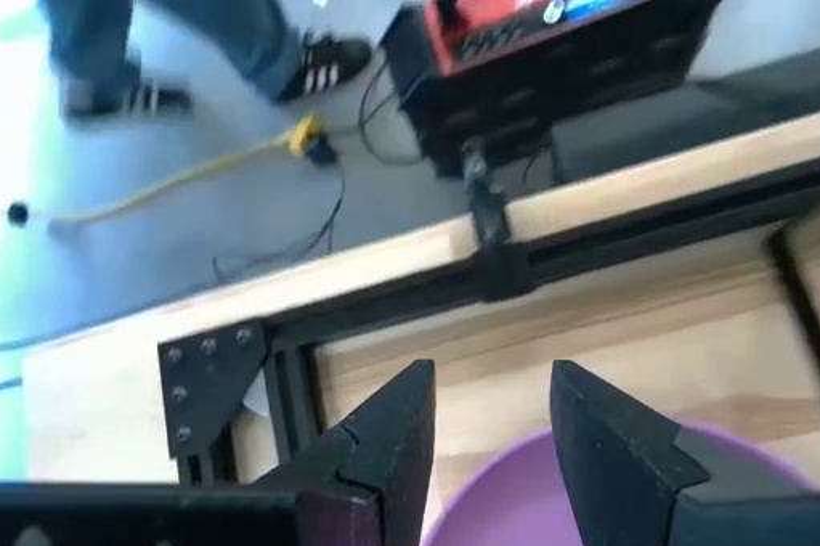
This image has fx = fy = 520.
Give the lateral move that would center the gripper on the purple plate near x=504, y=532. Right 0.5 inches.
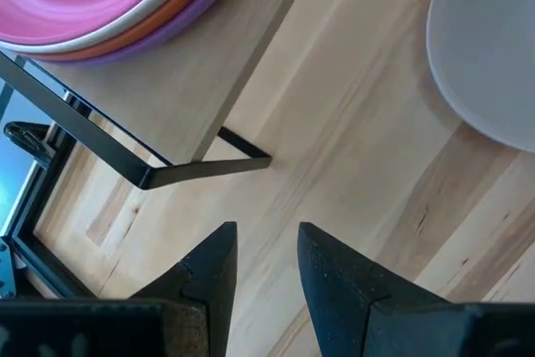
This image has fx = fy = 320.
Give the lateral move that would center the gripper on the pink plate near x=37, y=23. Left 4.1 inches.
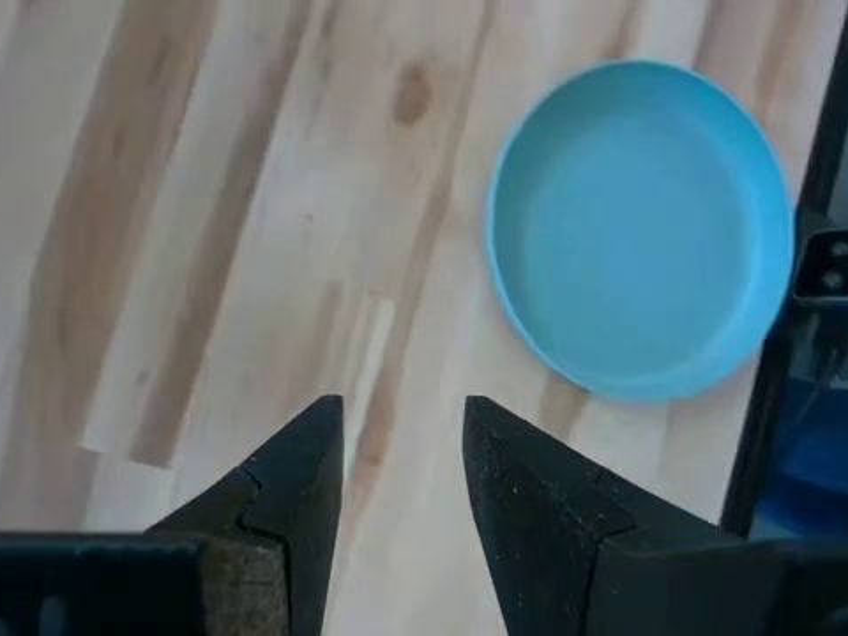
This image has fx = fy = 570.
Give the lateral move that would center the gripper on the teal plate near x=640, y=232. Right 6.0 inches.
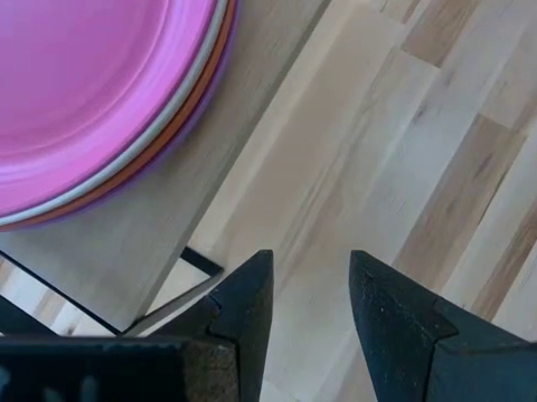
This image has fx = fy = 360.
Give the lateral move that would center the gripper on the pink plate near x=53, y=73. Left 4.0 inches.
